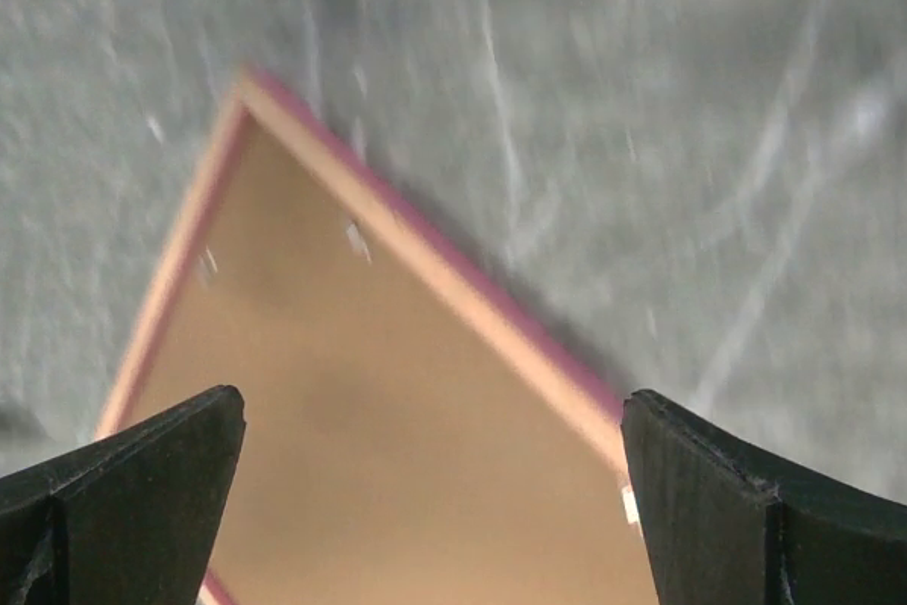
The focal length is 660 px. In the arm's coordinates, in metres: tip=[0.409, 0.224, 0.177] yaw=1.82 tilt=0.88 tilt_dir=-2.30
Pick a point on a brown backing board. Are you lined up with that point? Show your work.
Brown backing board: pixel (429, 555)
Where the gripper would land if lowered vertically: (658, 307)
Error right in the image ~ -0.122 m
Error up in the image ~ -0.154 m
Image right, in the arm's axes = (cos(yaw), sin(yaw)) = (cos(1.82), sin(1.82)) = (-0.247, 0.969)
Image up, in the arm's axes = (-sin(yaw), cos(yaw)) = (-0.969, -0.247)
Move = error right * image right + error up * image up = -0.122 * (-0.247, 0.969) + (-0.154) * (-0.969, -0.247) = (0.179, -0.080) m
New position = tip + move = (0.409, 0.224) + (0.179, -0.080) = (0.588, 0.144) m
Length of the move = sqrt(0.179**2 + (-0.080)**2) = 0.196 m
Lined up (within 0.02 m)? 0.196 >= 0.02, so no
